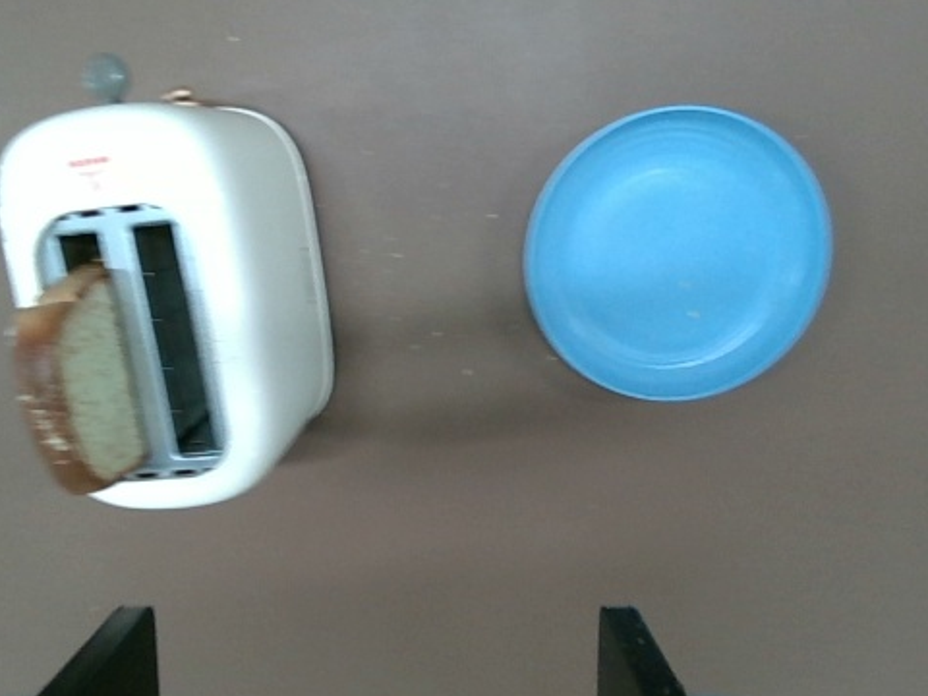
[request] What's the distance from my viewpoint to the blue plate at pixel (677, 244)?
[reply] 52 cm.
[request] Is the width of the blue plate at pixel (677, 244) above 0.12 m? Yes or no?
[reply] Yes.
